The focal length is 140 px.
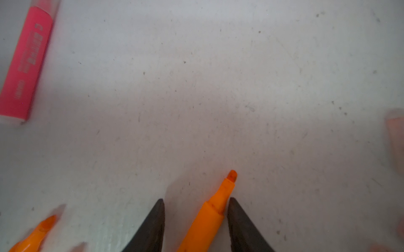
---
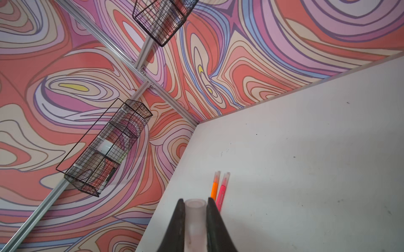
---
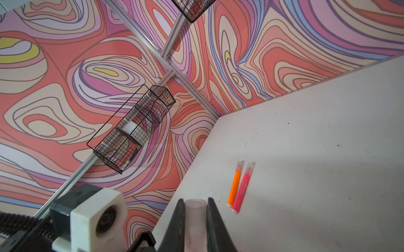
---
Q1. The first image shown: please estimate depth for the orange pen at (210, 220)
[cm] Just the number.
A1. 8.9

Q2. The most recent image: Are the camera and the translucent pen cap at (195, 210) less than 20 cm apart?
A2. yep

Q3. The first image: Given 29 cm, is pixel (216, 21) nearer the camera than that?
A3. yep

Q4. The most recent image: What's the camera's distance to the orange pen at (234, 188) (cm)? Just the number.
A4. 40.5

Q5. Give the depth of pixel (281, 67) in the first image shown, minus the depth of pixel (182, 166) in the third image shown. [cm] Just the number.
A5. -65.3

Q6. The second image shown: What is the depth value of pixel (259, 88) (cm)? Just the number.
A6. 54.8

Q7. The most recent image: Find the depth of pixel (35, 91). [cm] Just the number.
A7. 53.4

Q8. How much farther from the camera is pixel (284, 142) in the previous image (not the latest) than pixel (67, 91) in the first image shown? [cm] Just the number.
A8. 25.6

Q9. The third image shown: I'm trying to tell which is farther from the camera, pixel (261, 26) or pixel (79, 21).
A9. pixel (79, 21)

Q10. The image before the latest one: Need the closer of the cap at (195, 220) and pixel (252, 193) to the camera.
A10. cap at (195, 220)

